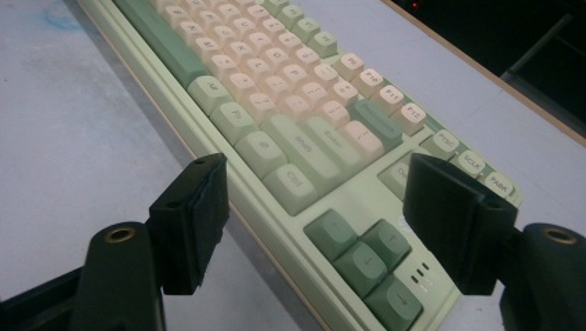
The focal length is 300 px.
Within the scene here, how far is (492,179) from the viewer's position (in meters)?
0.173

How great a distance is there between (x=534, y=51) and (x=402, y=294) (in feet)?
5.365

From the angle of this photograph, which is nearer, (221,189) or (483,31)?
(221,189)

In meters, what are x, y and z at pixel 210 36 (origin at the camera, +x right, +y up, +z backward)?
(-0.054, 0.086, -0.198)

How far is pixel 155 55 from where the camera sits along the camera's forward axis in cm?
17.6

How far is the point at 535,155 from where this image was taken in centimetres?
29.5

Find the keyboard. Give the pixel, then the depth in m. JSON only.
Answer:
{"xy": [277, 88], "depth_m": 0.177}

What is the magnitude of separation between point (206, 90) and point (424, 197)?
121 mm

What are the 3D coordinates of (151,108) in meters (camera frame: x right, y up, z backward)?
(-0.084, 0.034, -0.178)

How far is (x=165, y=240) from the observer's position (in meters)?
0.068

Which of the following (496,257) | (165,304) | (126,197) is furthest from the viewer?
(126,197)

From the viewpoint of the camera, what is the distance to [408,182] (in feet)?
0.331

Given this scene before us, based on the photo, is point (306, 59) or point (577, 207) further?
point (577, 207)

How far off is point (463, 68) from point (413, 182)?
35.9 cm

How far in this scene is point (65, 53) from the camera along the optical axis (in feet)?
0.605

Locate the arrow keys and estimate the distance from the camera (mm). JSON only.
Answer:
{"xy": [362, 259], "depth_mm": 125}

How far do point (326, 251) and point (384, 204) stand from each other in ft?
0.148

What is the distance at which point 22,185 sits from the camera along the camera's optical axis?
0.129 m

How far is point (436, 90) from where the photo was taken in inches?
12.39
